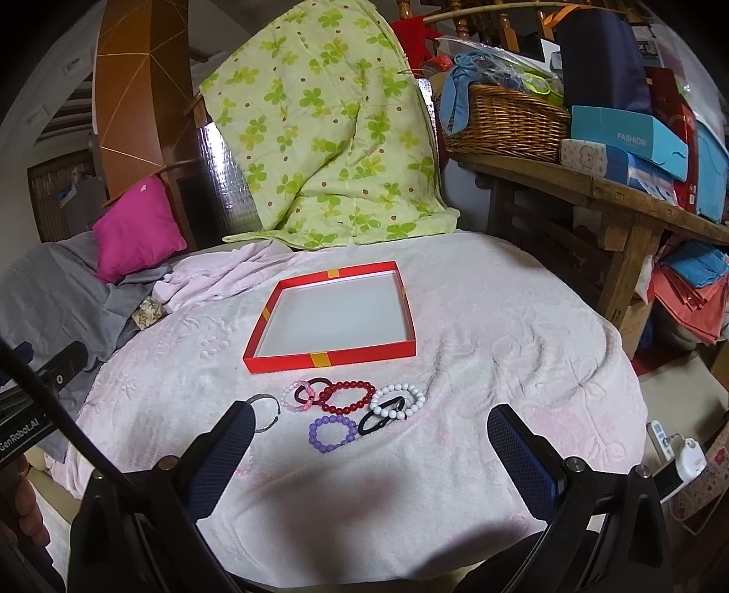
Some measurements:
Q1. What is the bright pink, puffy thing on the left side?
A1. A pillow or cushion

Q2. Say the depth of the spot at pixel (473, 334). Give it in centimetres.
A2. 43.0

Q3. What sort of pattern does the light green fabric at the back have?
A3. It is printed with green clover-like leaves and small flower shapes.

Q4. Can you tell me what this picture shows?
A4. A two-jawed gripper faces a bed with a pale cover, where beaded bracelets and dark loops lie in front of an open red-rimmed tray, with household items piled on a wooden table behind.

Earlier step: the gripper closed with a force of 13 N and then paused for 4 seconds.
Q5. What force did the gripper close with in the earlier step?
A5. 13 N

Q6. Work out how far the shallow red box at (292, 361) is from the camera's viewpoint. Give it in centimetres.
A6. 39.7

